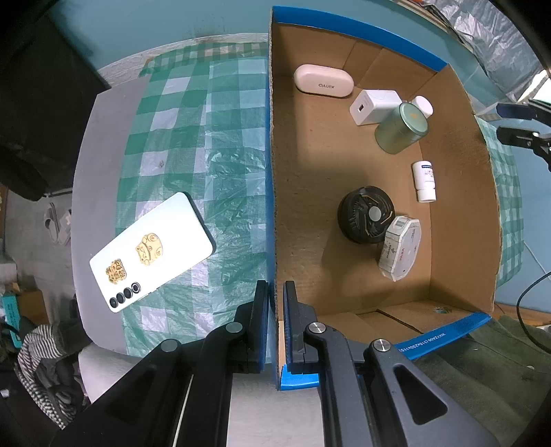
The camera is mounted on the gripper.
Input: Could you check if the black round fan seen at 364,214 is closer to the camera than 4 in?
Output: no
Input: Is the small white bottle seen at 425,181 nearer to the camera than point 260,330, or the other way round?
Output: point 260,330
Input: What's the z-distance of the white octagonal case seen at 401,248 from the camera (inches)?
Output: 6.9 in
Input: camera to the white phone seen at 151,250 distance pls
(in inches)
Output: 7.7 in
